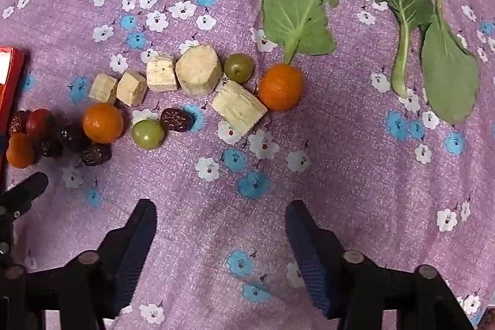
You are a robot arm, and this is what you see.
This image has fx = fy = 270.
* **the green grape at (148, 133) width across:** 3 centimetres
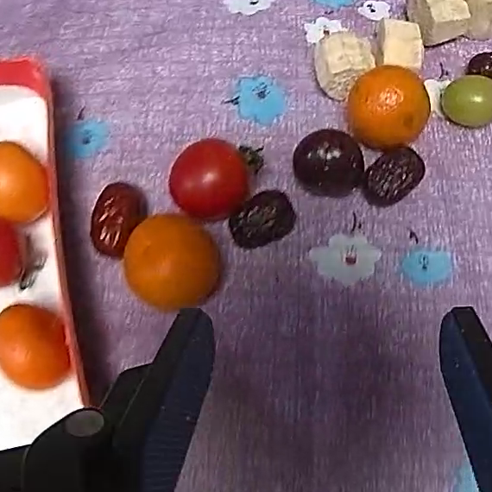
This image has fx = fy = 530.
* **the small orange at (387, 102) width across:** 3 centimetres
